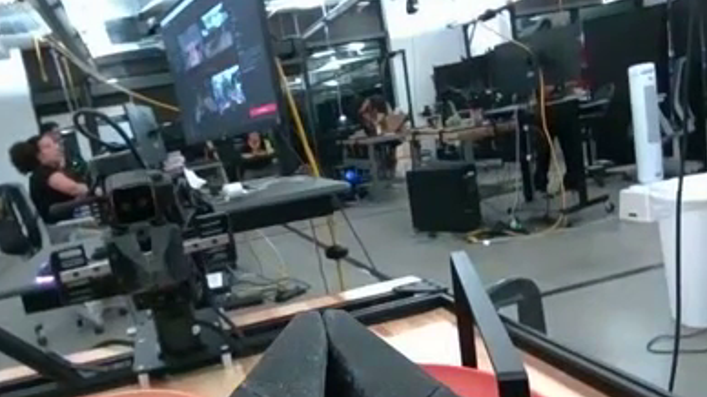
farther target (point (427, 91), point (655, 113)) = point (427, 91)
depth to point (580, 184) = 4.05 m
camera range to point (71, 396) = 0.66 m
